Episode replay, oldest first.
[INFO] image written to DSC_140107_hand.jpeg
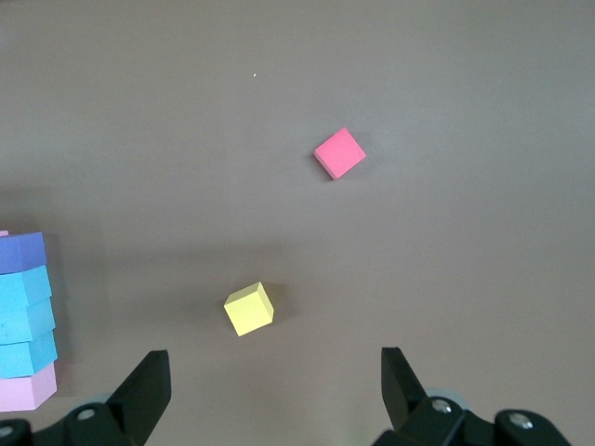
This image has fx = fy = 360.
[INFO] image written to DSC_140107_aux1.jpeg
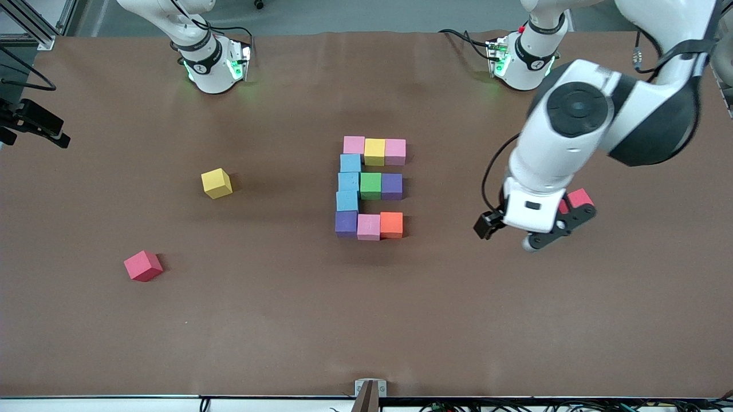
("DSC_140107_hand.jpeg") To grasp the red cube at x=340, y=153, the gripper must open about 65 mm.
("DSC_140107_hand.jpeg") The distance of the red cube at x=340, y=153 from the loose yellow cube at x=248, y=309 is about 297 mm.
